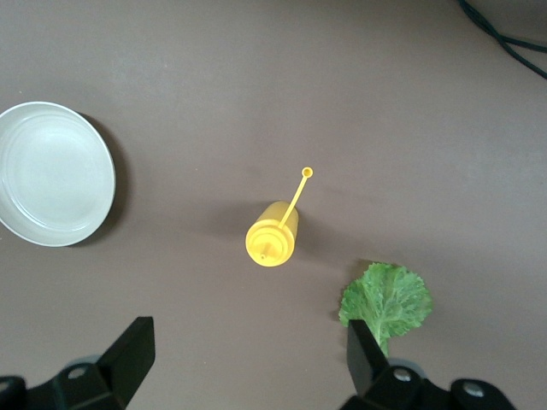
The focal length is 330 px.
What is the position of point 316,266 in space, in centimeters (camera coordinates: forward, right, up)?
(46.3, 5.7, -8.5)

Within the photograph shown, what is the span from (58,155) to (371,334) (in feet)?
1.63

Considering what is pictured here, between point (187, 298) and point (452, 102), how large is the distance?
0.45 meters

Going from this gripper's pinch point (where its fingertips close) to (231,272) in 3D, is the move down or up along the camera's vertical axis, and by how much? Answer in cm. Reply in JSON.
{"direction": "down", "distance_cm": 3.6}

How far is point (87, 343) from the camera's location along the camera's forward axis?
1.694 feet

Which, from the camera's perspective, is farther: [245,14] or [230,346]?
[230,346]

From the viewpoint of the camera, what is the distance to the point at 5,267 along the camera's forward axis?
50.9 centimetres

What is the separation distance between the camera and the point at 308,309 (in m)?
0.47

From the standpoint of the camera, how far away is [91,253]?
19.36 inches

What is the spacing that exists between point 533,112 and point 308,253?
0.34 m

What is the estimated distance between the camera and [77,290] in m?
0.50

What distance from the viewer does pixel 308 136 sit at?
1.433 ft

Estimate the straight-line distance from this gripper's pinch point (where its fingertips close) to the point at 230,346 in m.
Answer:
0.37

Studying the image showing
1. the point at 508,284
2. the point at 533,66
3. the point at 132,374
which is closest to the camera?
the point at 132,374

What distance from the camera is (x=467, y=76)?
1.337 ft

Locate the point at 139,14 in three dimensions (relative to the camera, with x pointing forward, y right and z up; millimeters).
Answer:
(433, -180, 255)

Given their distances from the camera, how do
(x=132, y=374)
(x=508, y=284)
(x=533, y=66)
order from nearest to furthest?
(x=132, y=374) → (x=533, y=66) → (x=508, y=284)

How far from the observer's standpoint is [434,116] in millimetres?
418

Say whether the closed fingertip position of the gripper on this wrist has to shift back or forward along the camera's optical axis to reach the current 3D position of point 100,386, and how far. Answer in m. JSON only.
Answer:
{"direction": "back", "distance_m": 0.064}

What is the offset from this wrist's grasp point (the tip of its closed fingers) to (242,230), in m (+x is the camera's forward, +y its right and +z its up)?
(0.301, -0.036, 0.026)

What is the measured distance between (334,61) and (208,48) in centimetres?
16.5

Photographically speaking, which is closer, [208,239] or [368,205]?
[368,205]

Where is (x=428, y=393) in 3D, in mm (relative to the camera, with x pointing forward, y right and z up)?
(100, 47, -57)

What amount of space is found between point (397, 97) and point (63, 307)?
57.6cm

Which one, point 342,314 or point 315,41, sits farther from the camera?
point 342,314

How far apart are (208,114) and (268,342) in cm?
33.8

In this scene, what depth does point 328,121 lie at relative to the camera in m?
0.43
